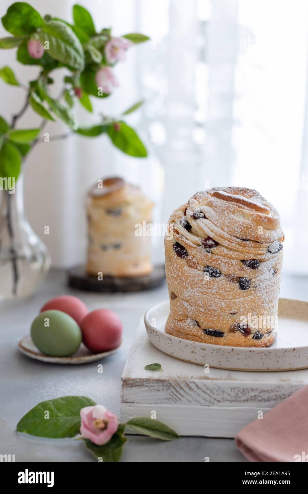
What's the real length of the white ceramic plate at (73, 359), longest dimension? A rough figure will do.
Around 10 cm.
In the real world, how long is the dark wooden trivet at (115, 281)? A rough figure will do.
Around 14 cm.
Looking at the picture, what's the actual width of the green easter egg at (56, 333)? A rough figure will do.
Around 5 cm.
Please work out how wide the kulich cruffin bread at (224, 268) is. A rough figure will do.
Around 10 cm.
Which of these is closer to the viewer: the green easter egg at (56, 333) or the kulich cruffin bread at (224, 268)?
The kulich cruffin bread.
